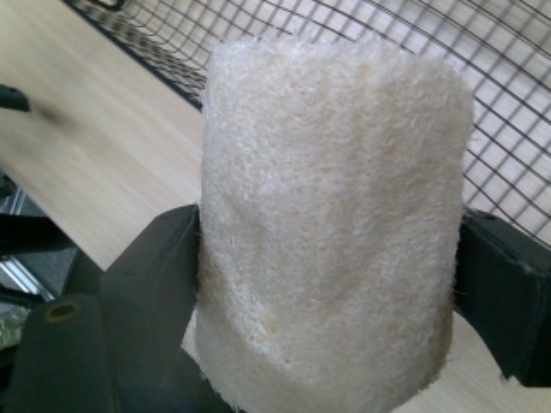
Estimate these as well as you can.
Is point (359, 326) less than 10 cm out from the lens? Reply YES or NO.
YES.
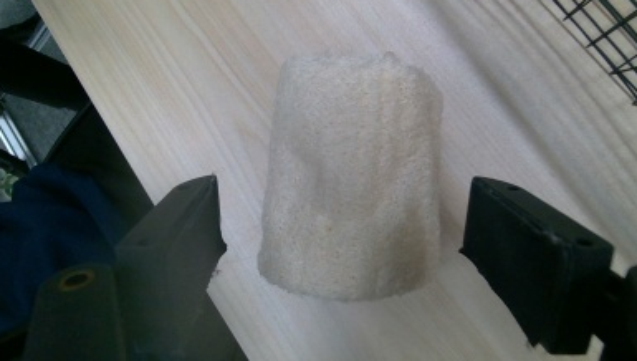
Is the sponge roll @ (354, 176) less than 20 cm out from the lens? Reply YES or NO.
YES.
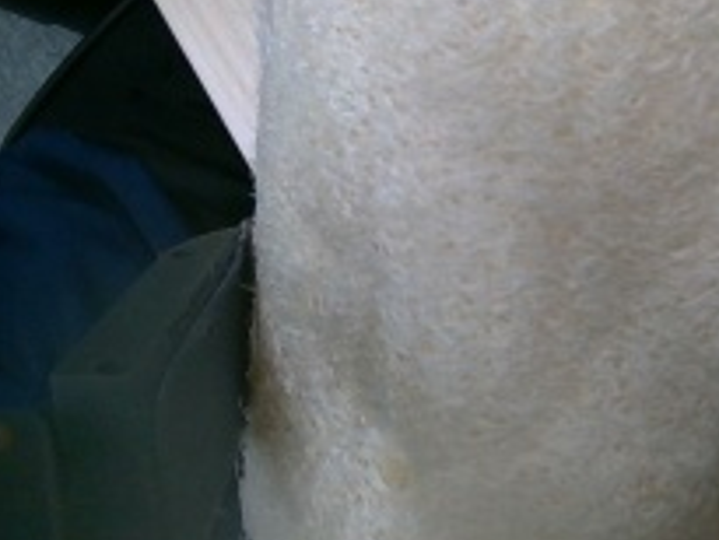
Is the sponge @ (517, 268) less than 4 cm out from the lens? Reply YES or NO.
NO.
